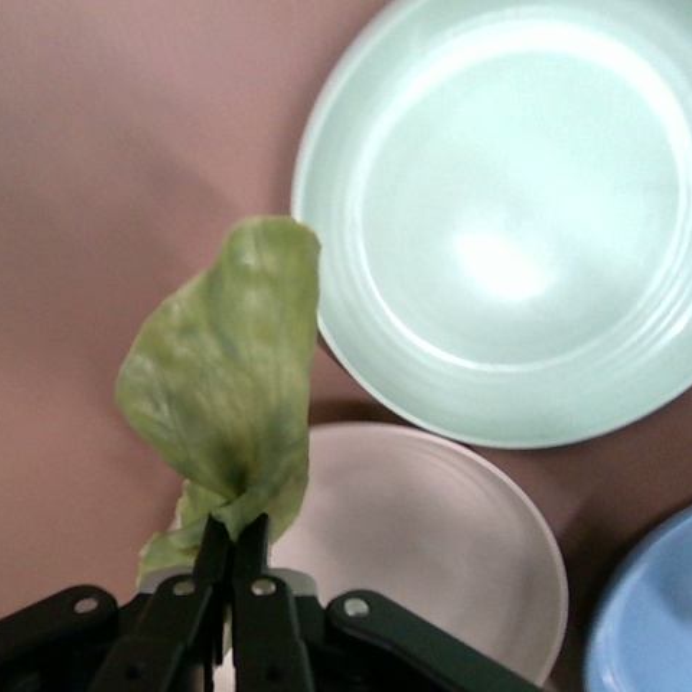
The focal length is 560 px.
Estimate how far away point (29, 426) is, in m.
0.288
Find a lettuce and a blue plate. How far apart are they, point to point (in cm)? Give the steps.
Lettuce: pixel (212, 388), depth ≈ 14.6 cm
Blue plate: pixel (661, 635), depth ≈ 28.7 cm
Gap across the image ≈ 25.7 cm
Depth gap = 28.7 − 14.6 = 14.1 cm
Total distance = √(gap across the image² + depth gap²) = √(25.7² + 14.1²) = 29.3 cm
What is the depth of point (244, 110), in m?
0.246
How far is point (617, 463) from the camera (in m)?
0.271
